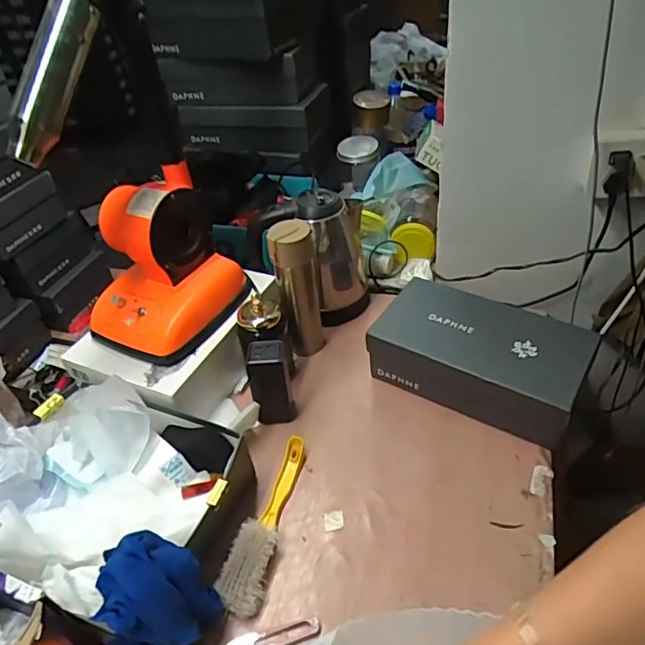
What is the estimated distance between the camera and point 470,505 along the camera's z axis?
26.48 inches

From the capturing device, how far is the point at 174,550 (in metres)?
0.550

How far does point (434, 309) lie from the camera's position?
0.801m

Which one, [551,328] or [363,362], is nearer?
[551,328]

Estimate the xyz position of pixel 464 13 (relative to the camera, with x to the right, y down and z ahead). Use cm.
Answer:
(12.6, -27.6, 46.3)

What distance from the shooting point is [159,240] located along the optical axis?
2.398 ft

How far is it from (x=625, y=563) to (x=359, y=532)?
37.1cm

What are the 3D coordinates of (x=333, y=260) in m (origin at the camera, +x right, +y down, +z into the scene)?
(0.021, -0.115, 0.961)

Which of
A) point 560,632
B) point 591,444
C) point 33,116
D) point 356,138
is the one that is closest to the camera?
point 560,632

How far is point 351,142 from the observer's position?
1.106 meters

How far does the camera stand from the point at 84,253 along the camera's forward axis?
1030mm

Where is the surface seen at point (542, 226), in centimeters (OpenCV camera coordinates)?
(34.0, -14.9, 80.1)

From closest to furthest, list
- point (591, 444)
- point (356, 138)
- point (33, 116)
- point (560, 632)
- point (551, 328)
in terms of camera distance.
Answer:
1. point (560, 632)
2. point (33, 116)
3. point (551, 328)
4. point (591, 444)
5. point (356, 138)

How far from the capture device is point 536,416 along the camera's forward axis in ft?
2.255

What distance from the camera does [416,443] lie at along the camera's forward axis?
0.754 meters

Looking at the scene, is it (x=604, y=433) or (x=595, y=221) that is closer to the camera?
(x=595, y=221)

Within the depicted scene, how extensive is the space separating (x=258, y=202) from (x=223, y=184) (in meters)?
0.073

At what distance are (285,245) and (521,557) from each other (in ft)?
1.654

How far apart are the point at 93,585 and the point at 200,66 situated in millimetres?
924

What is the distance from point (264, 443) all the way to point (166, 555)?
0.258 meters

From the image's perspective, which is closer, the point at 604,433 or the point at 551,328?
the point at 551,328

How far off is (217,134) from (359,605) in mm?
935

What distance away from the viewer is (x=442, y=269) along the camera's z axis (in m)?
0.914
